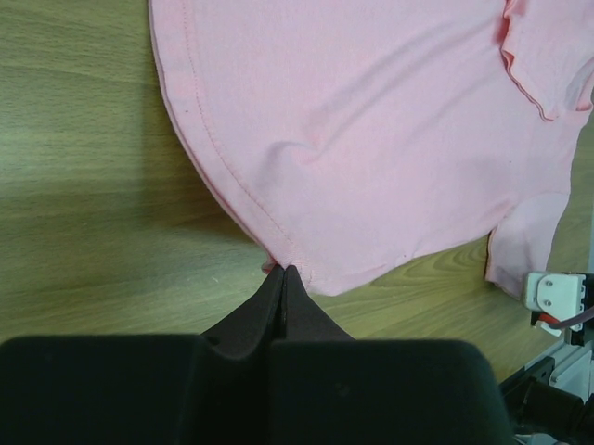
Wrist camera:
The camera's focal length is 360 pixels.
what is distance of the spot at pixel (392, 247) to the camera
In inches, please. Approximately 12.5 in.
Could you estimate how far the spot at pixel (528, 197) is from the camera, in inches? Its depth is about 19.1 in.
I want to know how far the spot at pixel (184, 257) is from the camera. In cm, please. Depth: 21.2 cm.
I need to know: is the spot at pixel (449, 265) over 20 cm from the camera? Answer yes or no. Yes
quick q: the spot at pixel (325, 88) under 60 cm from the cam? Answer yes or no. Yes
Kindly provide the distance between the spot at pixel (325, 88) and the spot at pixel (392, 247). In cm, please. I'd say 14.6 cm.
